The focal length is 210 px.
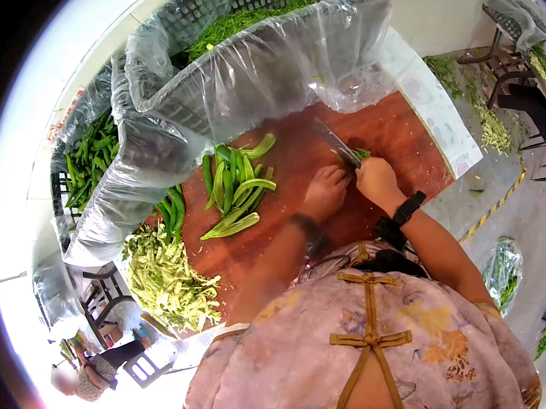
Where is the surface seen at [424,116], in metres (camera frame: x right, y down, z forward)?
(0.396, -0.250, 0.422)

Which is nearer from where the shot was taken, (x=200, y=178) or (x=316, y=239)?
(x=316, y=239)

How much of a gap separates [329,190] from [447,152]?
0.370m

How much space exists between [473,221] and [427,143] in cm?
116.7

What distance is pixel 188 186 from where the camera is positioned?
523mm

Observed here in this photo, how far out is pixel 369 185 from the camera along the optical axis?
0.339 metres

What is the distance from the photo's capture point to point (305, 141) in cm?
47.3

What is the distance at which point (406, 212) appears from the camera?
1.014ft

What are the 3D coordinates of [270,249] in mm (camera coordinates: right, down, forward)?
(-6, 82, 380)

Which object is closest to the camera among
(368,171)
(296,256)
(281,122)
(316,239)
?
(368,171)

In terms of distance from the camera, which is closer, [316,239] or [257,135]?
[316,239]

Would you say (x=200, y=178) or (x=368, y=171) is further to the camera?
(x=200, y=178)

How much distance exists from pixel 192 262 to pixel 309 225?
0.334 metres

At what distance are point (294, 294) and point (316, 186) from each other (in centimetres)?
24.9

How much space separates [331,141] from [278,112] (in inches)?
5.52

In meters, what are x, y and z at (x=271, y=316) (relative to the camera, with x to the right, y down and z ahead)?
(-0.005, 0.133, 0.225)

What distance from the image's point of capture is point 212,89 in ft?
0.956

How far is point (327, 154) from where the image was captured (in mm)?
461

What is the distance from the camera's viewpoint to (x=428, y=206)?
0.994 meters

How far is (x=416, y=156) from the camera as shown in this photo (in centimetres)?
42.0

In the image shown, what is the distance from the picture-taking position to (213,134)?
0.433 m

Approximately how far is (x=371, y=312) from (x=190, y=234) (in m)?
0.473

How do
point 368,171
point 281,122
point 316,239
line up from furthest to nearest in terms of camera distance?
point 281,122, point 316,239, point 368,171
